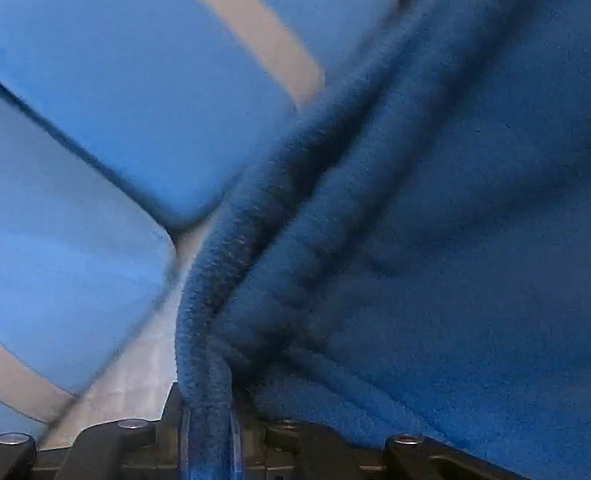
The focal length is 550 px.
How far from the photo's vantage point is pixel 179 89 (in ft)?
1.552

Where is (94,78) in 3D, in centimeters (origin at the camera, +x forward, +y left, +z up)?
(44.7, 17.1, 14.4)

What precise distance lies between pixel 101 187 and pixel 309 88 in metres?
0.215

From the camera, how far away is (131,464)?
8.9 centimetres

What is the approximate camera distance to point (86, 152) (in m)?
0.471

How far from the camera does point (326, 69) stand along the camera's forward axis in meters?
0.517

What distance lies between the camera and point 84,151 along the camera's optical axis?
47.0cm

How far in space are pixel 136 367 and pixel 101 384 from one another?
0.046 m

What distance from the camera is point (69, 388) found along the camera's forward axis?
1.561ft

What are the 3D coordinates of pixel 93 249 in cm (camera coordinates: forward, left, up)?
(45.8, 17.5, -0.7)

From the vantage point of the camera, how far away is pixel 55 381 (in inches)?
18.35

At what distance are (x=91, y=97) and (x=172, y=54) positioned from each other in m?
0.081

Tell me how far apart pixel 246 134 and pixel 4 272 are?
251 millimetres

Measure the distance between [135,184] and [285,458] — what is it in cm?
42.9

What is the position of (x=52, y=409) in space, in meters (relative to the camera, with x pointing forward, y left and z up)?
(0.472, 0.229, -0.162)

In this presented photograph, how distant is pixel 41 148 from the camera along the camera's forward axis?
44.8 centimetres

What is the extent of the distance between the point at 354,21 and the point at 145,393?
399mm

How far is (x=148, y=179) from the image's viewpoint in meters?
0.490
